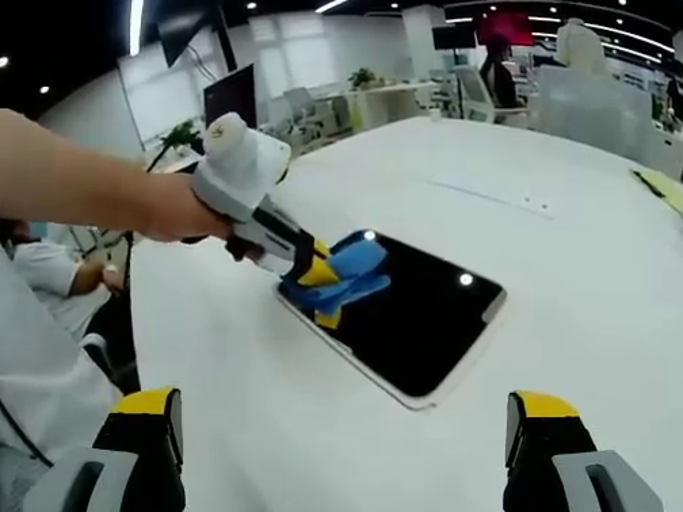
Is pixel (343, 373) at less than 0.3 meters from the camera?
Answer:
Yes
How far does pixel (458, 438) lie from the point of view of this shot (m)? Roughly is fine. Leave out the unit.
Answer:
0.16
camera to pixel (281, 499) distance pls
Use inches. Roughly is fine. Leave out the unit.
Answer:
6
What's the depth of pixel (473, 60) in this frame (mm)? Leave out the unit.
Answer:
2923
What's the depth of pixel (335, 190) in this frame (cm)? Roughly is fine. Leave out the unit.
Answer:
57
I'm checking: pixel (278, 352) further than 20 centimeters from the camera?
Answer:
Yes
